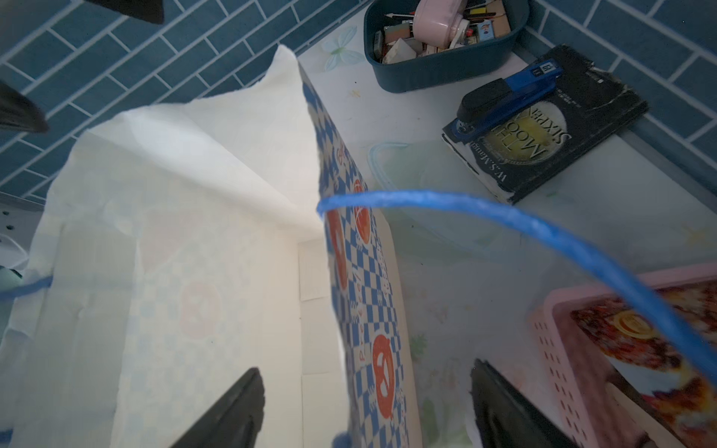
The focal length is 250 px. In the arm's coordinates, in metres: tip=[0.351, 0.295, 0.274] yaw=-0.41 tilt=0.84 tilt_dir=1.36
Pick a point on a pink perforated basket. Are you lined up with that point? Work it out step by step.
Pink perforated basket: pixel (601, 420)
Spot straight below the gripper: (363, 375)
Error right in the image ~ 0.204 m
Error up in the image ~ -0.068 m
Image right, in the arm's axes = (cos(yaw), sin(yaw)) = (cos(-0.41), sin(-0.41)) = (0.917, -0.399)
Image up, in the arm's axes = (-sin(yaw), cos(yaw)) = (0.399, 0.917)
Move = error right * image right + error up * image up = 0.204 * (0.917, -0.399) + (-0.068) * (0.399, 0.917) = (0.160, -0.144) m
Target = tip + move = (0.351, 0.295) + (0.160, -0.144) = (0.511, 0.151) m
Distance to move = sqrt(0.160**2 + (-0.144)**2) = 0.215 m
Lined up (within 0.02 m)? 0.215 >= 0.02, so no
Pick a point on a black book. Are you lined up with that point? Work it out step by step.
Black book: pixel (531, 146)
Spot straight below the gripper: (363, 375)
Error right in the image ~ 0.190 m
Error up in the image ~ 0.244 m
Image right, in the arm's axes = (cos(yaw), sin(yaw)) = (cos(-0.41), sin(-0.41)) = (0.917, -0.399)
Image up, in the arm's axes = (-sin(yaw), cos(yaw)) = (0.399, 0.917)
Move = error right * image right + error up * image up = 0.190 * (0.917, -0.399) + 0.244 * (0.399, 0.917) = (0.272, 0.148) m
Target = tip + move = (0.351, 0.295) + (0.272, 0.148) = (0.623, 0.443) m
Distance to move = sqrt(0.272**2 + 0.148**2) = 0.310 m
Lined up (within 0.02 m)? 0.310 >= 0.02, so no
